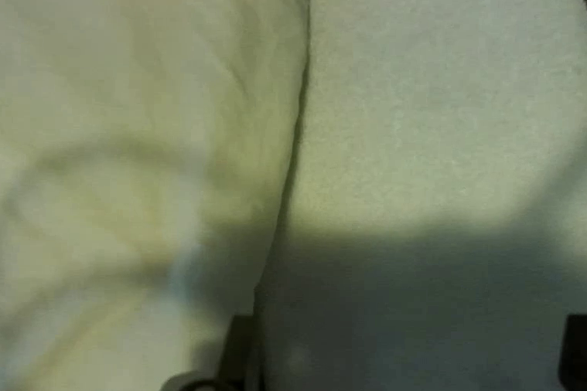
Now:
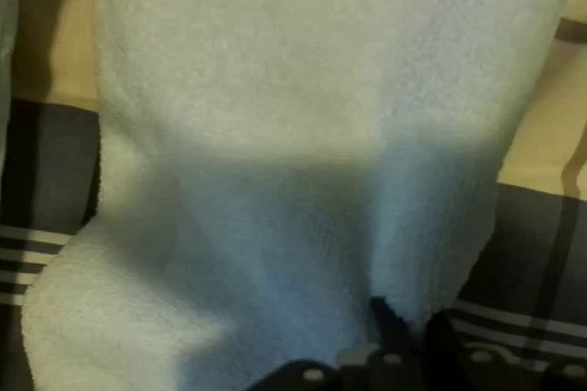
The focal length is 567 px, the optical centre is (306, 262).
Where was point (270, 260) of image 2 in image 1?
out of view
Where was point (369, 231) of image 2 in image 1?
out of view
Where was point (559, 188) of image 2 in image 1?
out of view
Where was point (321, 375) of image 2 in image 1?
on the gripper
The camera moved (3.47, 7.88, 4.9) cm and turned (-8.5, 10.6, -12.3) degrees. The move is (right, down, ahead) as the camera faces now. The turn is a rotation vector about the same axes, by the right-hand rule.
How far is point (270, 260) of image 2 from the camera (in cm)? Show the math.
Match in image 1: out of view, so can't triangulate
Depth: about 16.8 cm
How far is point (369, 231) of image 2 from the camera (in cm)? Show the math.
Match in image 1: out of view, so can't triangulate
Depth: about 16.1 cm
